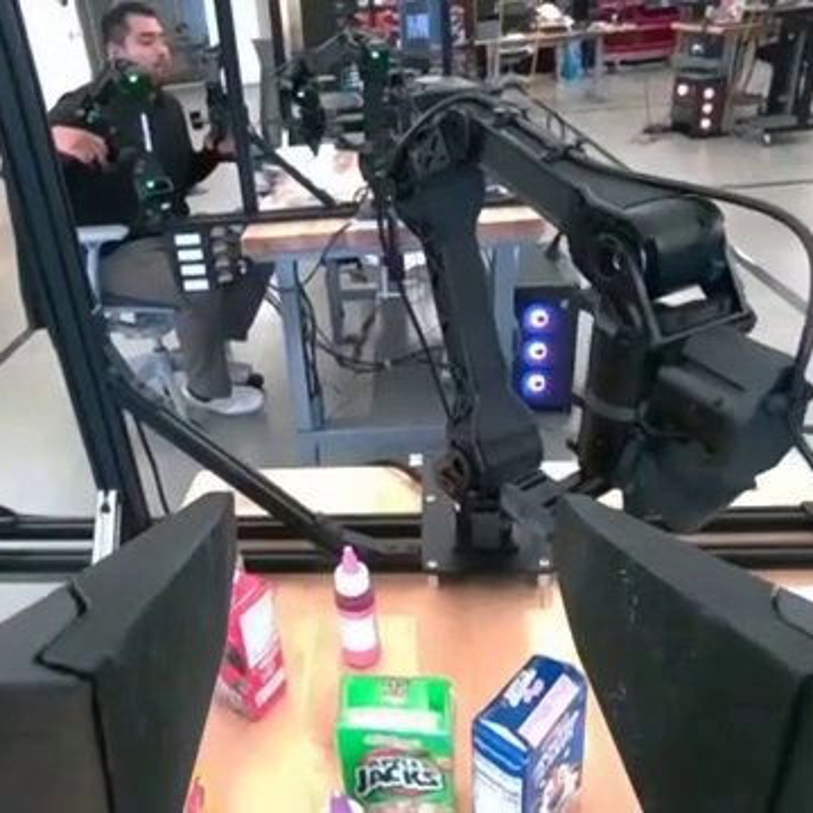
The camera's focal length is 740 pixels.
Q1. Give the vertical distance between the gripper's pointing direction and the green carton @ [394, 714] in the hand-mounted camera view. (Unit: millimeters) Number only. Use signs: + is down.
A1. +284

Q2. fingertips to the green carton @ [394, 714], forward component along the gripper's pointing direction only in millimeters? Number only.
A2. 259

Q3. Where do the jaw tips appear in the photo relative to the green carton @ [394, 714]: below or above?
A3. above

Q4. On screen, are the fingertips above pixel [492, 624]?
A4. yes

